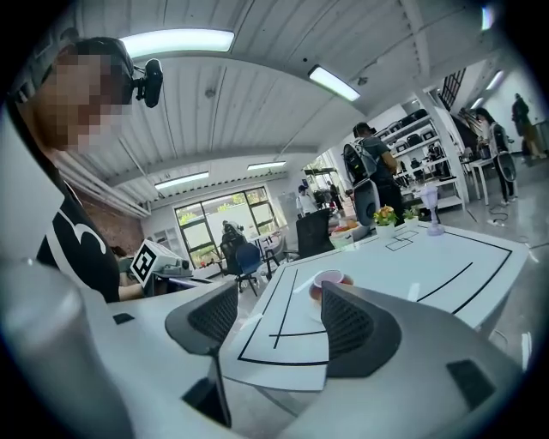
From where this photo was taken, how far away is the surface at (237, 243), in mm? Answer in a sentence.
The z-distance from the camera to the surface at (237, 243) is 2394 mm.

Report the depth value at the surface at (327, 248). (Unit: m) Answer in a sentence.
In camera coordinates, the surface at (327, 248) has a depth of 1.442 m.

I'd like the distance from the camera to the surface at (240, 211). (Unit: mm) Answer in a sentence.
From the lens, the surface at (240, 211) is about 4459 mm away.

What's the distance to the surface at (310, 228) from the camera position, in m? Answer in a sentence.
The estimated depth of the surface at (310, 228) from the camera is 1.318 m.

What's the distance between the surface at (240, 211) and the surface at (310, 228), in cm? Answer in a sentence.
The surface at (240, 211) and the surface at (310, 228) are 353.6 cm apart.

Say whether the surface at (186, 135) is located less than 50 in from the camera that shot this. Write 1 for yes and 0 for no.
0

